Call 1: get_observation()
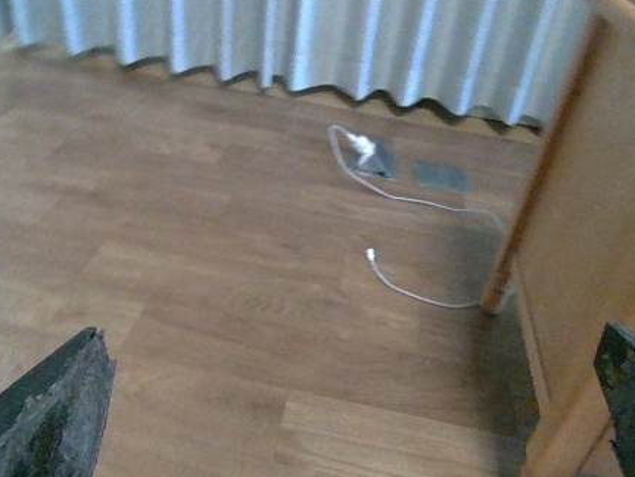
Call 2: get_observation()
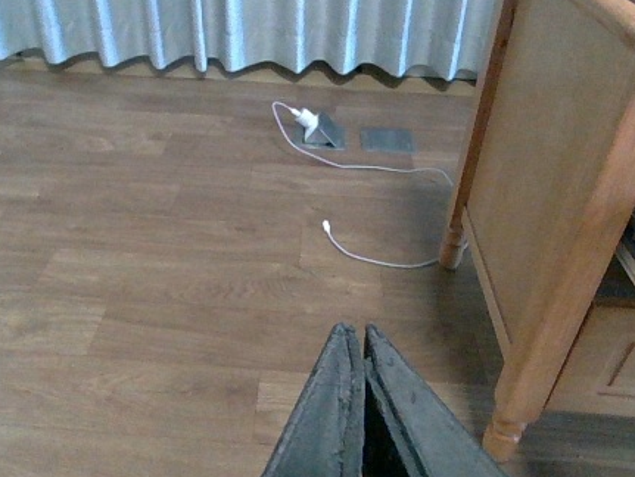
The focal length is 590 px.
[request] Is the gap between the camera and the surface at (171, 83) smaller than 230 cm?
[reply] yes
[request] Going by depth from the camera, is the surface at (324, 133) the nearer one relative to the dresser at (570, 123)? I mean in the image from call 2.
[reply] no
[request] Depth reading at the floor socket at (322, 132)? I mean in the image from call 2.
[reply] 141 cm
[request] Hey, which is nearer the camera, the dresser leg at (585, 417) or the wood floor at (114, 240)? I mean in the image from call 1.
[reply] the dresser leg
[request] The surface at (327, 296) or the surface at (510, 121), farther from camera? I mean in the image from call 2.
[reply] the surface at (327, 296)
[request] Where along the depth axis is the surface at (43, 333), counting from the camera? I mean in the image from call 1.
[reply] 83 cm
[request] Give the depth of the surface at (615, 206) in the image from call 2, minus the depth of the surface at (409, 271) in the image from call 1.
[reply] -61 cm
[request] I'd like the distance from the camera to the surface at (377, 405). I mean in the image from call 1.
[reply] 80 cm
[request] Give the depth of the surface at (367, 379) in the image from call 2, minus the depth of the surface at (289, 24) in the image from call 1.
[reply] -151 cm
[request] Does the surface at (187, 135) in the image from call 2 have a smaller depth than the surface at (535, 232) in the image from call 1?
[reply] no
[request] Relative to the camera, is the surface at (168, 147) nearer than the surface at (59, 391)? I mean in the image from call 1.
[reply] no
